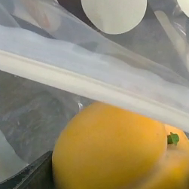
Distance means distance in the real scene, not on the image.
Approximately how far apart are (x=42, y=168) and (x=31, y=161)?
0.242 feet

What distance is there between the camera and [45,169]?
0.124 meters

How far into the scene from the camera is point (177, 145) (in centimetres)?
11.9

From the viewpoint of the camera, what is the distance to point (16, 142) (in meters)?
0.190

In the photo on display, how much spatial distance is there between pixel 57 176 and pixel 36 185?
1.1 cm

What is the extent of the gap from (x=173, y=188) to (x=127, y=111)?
1.39 inches

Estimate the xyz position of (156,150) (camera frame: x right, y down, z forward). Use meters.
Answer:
(0.024, 0.022, 0.111)

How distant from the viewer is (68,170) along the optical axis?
0.116 meters

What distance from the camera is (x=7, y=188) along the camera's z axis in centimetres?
9.9

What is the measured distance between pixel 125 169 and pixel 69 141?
0.027 meters

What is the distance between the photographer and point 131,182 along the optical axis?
0.108 meters

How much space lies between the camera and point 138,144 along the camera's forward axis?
110 millimetres

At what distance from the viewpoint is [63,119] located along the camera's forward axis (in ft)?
0.650

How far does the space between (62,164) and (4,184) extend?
0.024 m

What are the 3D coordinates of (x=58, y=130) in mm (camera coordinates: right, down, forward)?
(-23, 24, 197)

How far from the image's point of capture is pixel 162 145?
0.113m

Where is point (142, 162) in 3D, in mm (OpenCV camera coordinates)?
(18, 26, 109)
